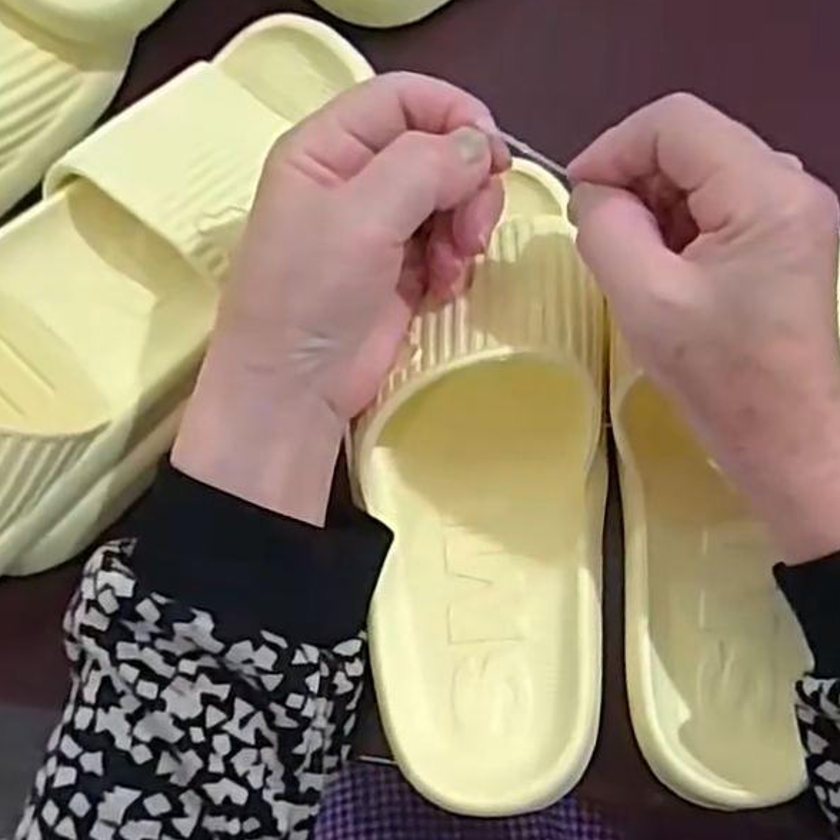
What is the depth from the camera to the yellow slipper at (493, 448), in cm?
33.9
